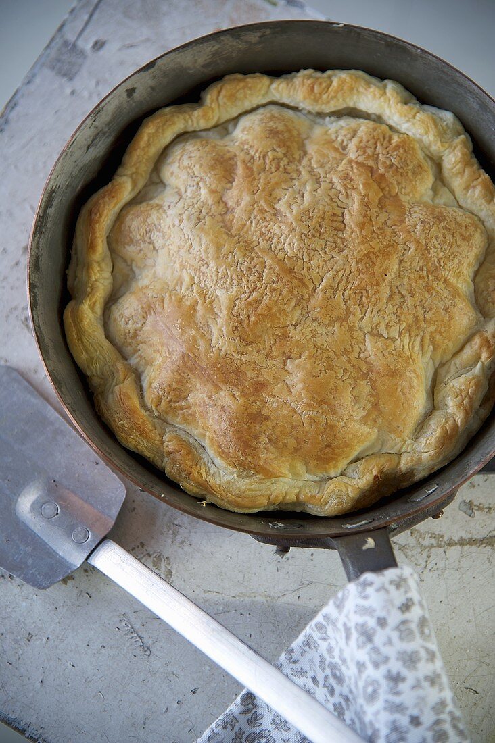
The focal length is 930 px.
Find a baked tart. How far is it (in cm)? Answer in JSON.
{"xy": [291, 292], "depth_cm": 49.3}
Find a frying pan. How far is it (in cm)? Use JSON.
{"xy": [100, 168], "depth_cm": 54.9}
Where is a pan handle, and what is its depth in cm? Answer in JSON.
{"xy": [364, 552], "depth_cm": 47.0}
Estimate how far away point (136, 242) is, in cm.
52.1
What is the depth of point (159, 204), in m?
0.521
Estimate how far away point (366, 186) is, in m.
0.503
